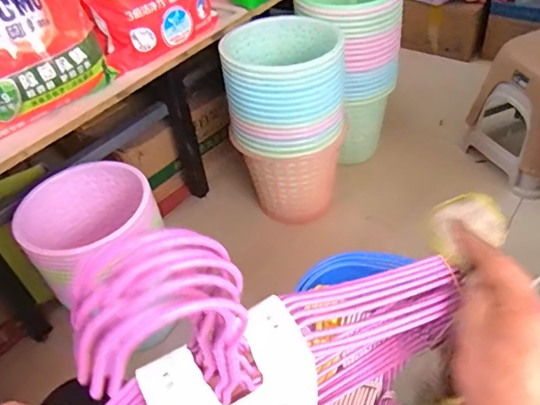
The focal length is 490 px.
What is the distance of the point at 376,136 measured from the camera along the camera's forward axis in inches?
55.78

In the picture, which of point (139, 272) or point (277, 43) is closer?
point (139, 272)

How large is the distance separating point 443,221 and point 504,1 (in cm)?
162.3

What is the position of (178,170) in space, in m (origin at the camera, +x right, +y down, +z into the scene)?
(-0.251, -0.088, 1.372)

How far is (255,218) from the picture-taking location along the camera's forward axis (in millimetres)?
1350

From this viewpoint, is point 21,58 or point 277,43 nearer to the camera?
point 21,58

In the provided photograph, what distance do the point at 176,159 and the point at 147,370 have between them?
113.1 cm

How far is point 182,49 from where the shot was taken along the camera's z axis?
1.015m

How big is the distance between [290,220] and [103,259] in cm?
108.9

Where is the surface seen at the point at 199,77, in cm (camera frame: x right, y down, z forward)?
(-17.1, -30.5, 120.2)

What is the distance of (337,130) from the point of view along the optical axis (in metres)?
1.110

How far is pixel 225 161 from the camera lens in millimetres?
1428

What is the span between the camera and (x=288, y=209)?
48.44 inches

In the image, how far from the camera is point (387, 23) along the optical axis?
3.768 feet

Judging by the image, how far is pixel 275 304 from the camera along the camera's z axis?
269mm

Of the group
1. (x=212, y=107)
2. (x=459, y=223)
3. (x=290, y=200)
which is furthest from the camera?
(x=212, y=107)

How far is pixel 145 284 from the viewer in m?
0.178

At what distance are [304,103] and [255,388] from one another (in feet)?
2.841

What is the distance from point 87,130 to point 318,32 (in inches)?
25.54

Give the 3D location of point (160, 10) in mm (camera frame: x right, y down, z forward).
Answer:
(-208, -368, 947)

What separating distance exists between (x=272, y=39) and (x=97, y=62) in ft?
1.376

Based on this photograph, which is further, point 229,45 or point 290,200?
point 290,200

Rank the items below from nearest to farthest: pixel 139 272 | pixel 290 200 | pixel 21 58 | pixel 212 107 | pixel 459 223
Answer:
pixel 139 272 → pixel 459 223 → pixel 21 58 → pixel 290 200 → pixel 212 107
